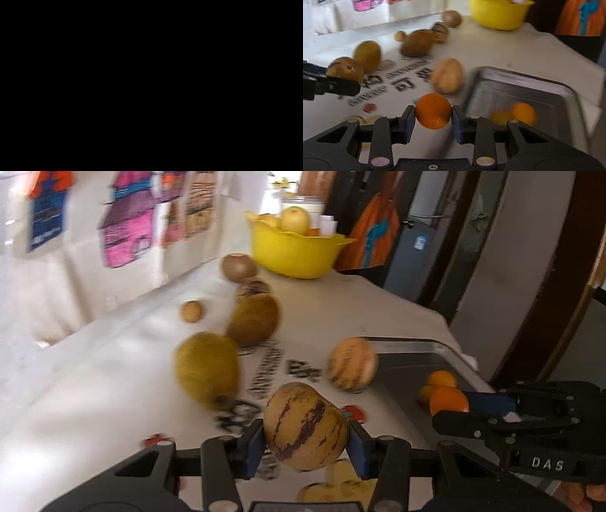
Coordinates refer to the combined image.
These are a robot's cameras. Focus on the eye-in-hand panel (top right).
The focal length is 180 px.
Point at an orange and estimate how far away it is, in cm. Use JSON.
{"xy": [433, 110], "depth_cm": 14.1}
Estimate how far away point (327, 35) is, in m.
0.361
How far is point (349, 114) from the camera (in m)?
0.229
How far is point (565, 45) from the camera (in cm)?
43.5
